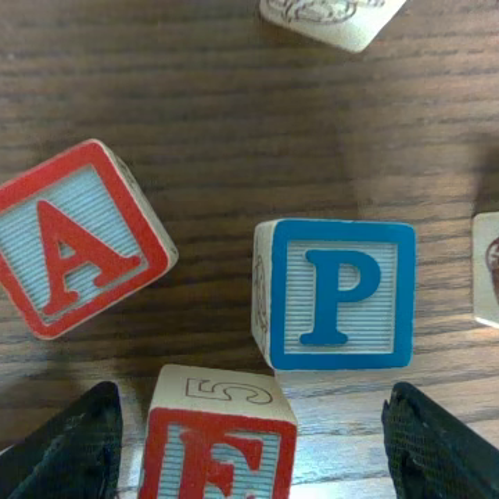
### Taking image rows numbered from the top, is the row of the block near (72,240) minus the row of the red-framed cube near (221,444) positive or negative?
negative

### From the camera's view, to catch the red-framed cube near (221,444) before it topples sideways into the block near (72,240), put the support on its left or right side?
left

### In a copy of this image mirrored top-to-bottom, is the block near (72,240) to the left or right of the red-framed cube near (221,444)?
left

